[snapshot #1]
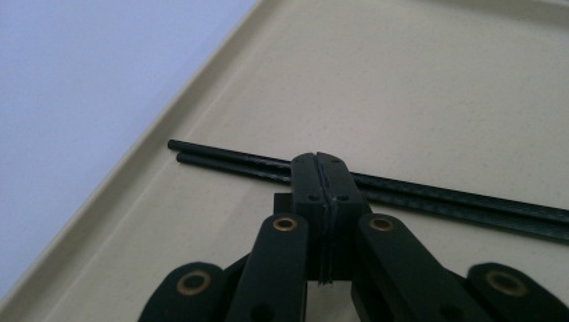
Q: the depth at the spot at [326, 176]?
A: 0.079 m
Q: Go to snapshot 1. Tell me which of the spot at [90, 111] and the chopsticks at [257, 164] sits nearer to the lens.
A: The chopsticks at [257, 164]
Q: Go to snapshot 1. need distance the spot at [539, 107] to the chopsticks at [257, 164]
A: 0.117 m
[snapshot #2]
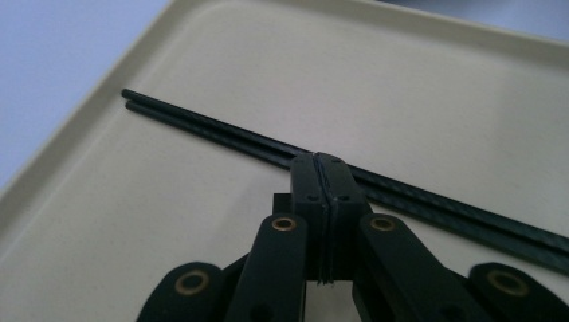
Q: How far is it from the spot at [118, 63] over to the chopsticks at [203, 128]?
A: 0.054 m
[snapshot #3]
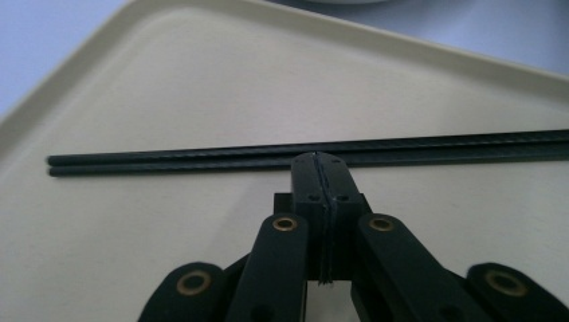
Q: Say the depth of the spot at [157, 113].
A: 0.133 m
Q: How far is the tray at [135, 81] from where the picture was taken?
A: 0.142 m
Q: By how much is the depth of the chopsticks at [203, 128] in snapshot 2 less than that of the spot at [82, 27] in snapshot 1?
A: 0.045 m
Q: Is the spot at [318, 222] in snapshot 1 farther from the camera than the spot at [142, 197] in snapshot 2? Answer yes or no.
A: No
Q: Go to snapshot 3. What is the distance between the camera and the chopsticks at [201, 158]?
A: 0.119 m
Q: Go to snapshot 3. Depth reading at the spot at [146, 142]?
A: 0.126 m
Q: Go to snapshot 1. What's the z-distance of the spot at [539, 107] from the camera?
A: 0.117 m
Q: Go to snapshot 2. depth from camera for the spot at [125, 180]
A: 0.125 m
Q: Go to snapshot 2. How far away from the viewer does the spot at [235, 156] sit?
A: 0.126 m
